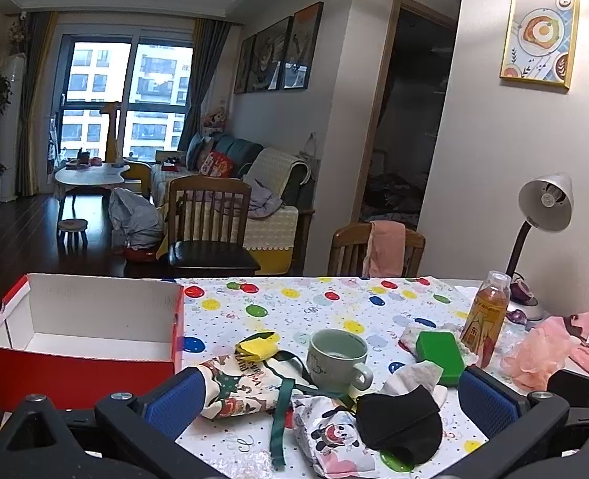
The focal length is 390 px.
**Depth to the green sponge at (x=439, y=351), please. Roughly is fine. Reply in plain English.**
I'd say 627mm.

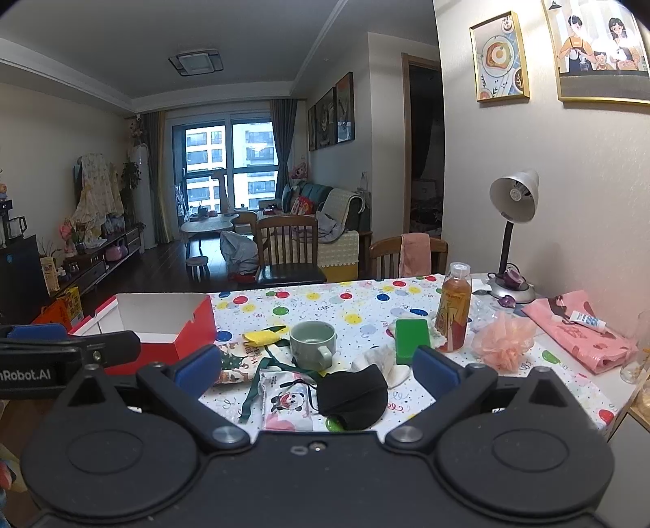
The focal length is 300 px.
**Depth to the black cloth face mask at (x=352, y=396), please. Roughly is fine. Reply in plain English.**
I'd say 456mm.

